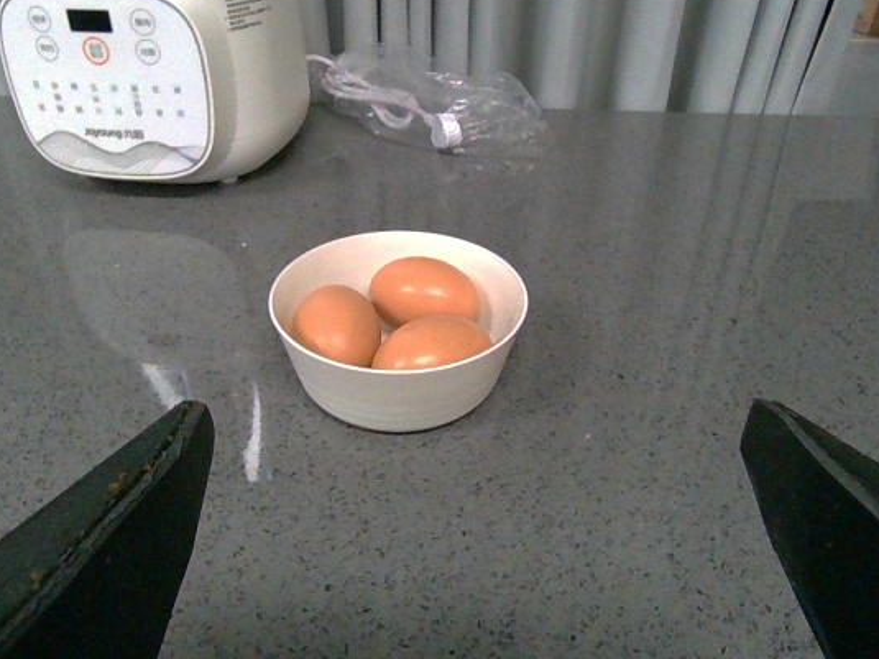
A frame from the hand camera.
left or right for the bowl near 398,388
left

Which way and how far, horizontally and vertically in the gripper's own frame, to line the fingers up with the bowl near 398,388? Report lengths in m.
0.014 left, 0.102 down

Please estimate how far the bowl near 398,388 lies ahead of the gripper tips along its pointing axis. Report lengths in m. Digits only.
0.128

